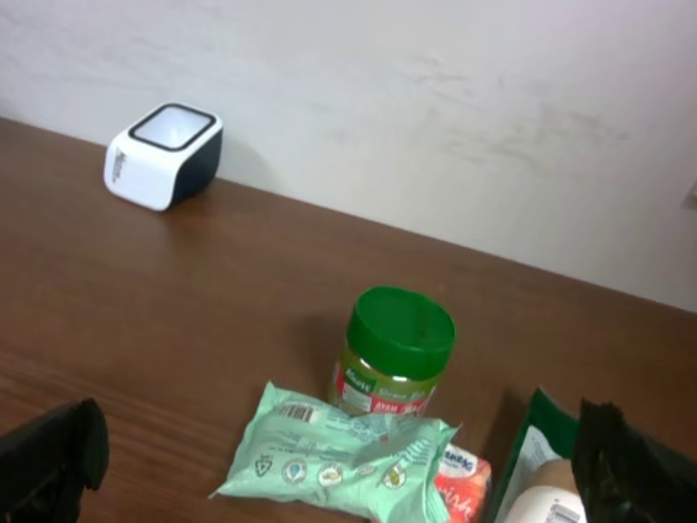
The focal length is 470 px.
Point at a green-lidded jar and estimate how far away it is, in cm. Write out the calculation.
Position in the image: (391, 365)
Edges: (376, 411), (414, 292)
Apparent span = sqrt((414 - 376)^2 + (411 - 292)^2) = 125 px
Physical span ≈ 8.0 cm
Depth = focal length * physical span / apparent span = 470 * 8.0 / 125 = 30.1 cm
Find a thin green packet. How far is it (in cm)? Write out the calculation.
Position in the image: (323, 458)
Edges: (243, 440), (436, 470)
Apparent span = sqrt((436 - 243)^2 + (470 - 440)^2) = 195 px
Physical span ≈ 11.0 cm
Depth = focal length * physical span / apparent span = 470 * 11.0 / 195 = 26.5 cm
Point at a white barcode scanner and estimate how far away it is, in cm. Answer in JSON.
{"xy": [164, 151], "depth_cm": 50.6}
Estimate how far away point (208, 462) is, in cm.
27.3
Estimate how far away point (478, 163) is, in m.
0.573
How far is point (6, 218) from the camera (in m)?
0.444
